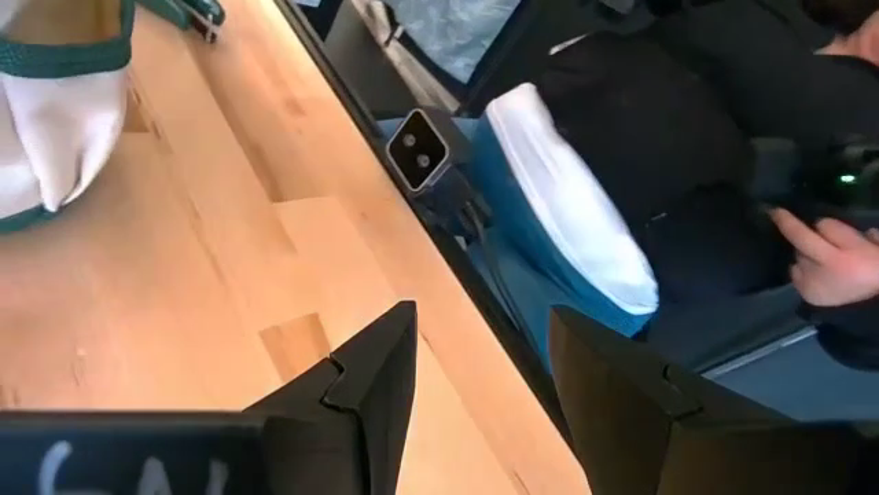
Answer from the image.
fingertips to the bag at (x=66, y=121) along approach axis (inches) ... 2
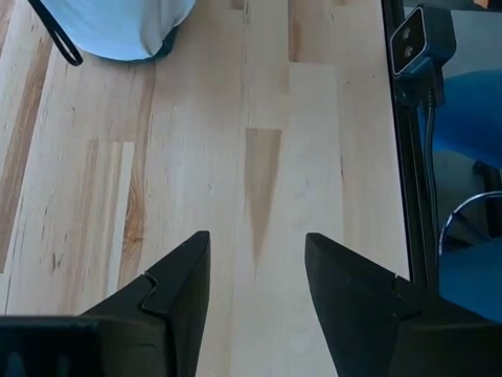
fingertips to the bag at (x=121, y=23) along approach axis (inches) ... 7
